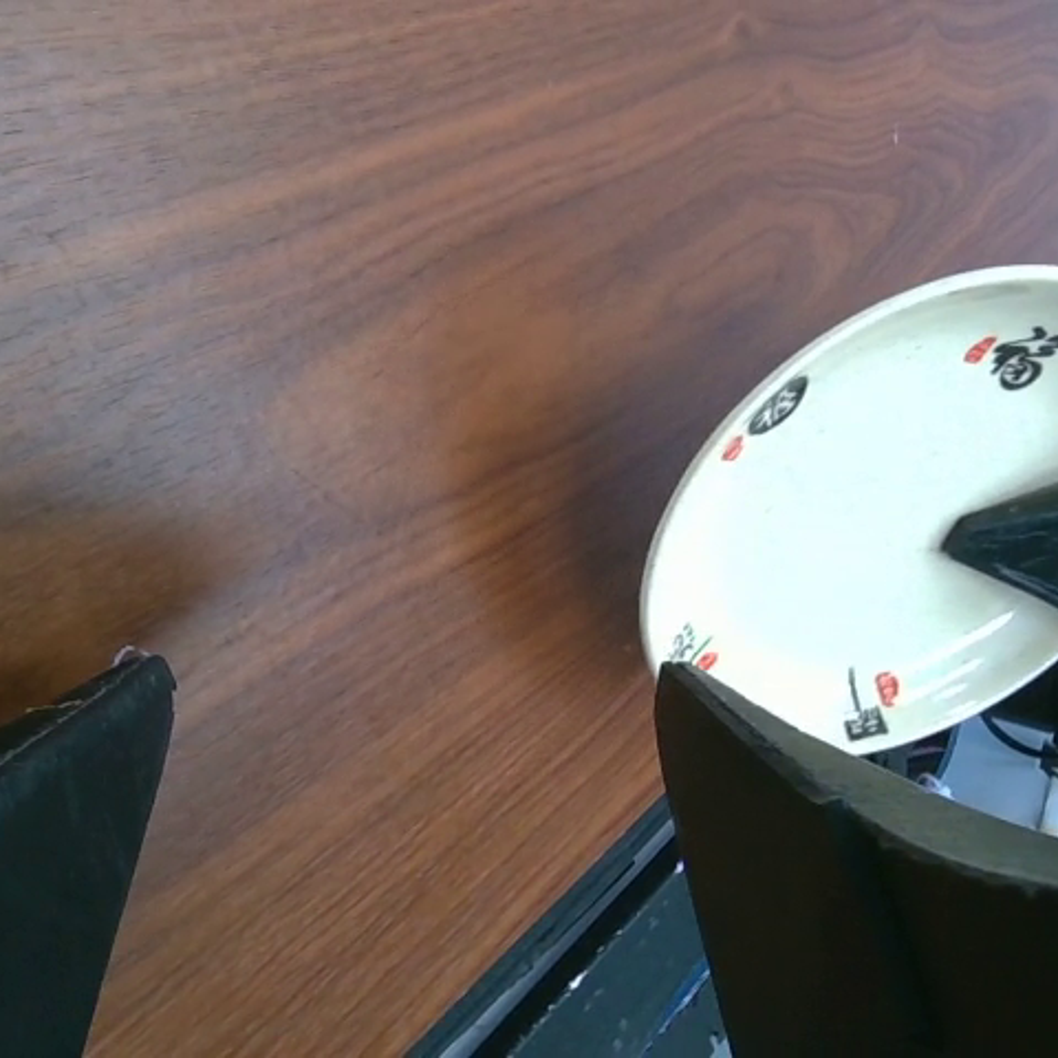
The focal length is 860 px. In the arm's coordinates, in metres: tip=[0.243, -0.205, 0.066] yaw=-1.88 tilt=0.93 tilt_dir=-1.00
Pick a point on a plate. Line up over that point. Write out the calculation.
Plate: at (801, 583)
Spot straight below the gripper: (250, 611)
Offset right in the image ≈ 0.144 m
Offset up in the image ≈ -0.005 m, ignoring height (the point only appears above the landing spot because of the viewpoint)
Image right, in the arm's axes = (cos(yaw), sin(yaw)) = (cos(-1.88), sin(-1.88)) = (-0.304, -0.953)
Image up, in the arm's axes = (-sin(yaw), cos(yaw)) = (0.953, -0.304)
Move = offset right × image right + offset up × image up = 0.144 × (-0.304, -0.953) + (-0.005) × (0.953, -0.304) = (-0.049, -0.136) m
Target = tip + move = (0.243, -0.205) + (-0.049, -0.136) = (0.194, -0.341) m
Distance to move = √((-0.049)² + (-0.136)²) = 0.145 m
Lined up to begin with (within 0.02 m)? 0.145 ≥ 0.02, so no
